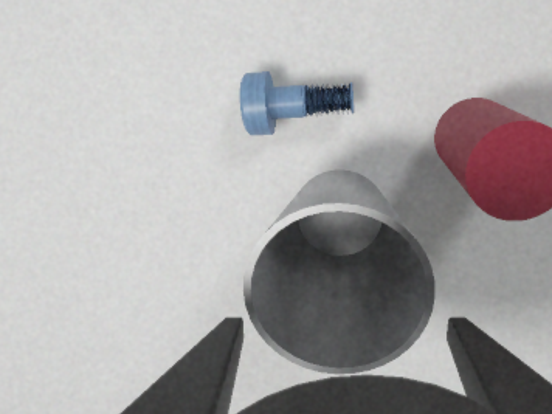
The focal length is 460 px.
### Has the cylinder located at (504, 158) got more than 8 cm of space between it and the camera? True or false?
true

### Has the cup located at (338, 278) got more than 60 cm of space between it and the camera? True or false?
false

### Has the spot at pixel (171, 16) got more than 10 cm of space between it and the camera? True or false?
true

